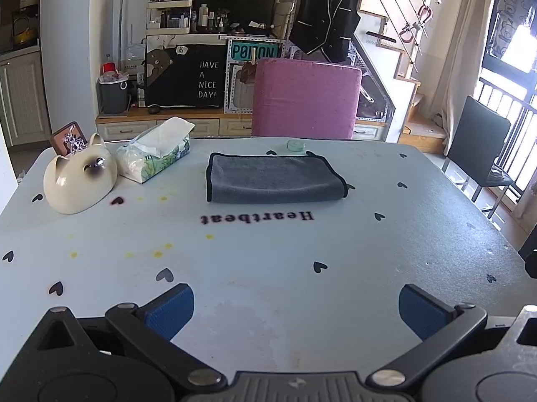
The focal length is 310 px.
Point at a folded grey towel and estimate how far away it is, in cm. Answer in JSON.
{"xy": [273, 178], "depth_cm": 69.8}
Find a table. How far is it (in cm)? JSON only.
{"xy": [422, 227], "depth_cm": 65.6}
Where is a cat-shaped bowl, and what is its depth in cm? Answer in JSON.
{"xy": [79, 177], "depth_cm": 49.0}
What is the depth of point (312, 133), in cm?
221.1
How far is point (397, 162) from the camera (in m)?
0.89
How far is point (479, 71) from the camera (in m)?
2.41
